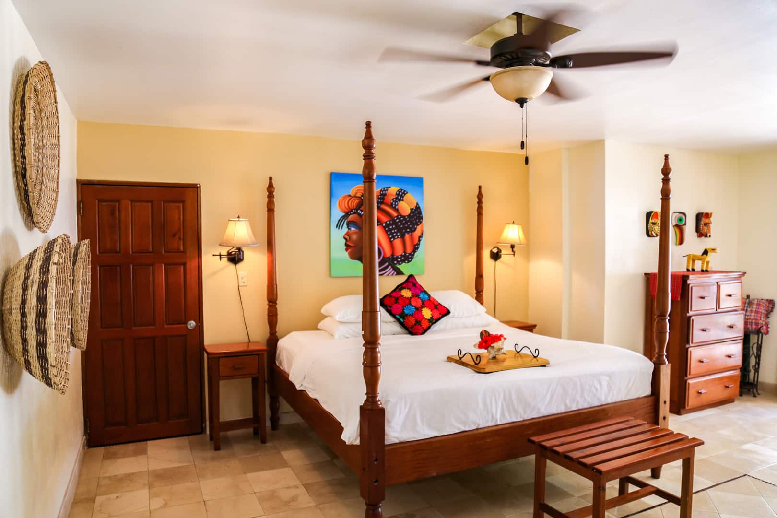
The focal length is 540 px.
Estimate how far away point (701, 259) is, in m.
4.980
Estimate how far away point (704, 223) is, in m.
5.336
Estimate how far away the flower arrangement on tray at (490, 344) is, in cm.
323.0
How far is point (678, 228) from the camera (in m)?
5.199
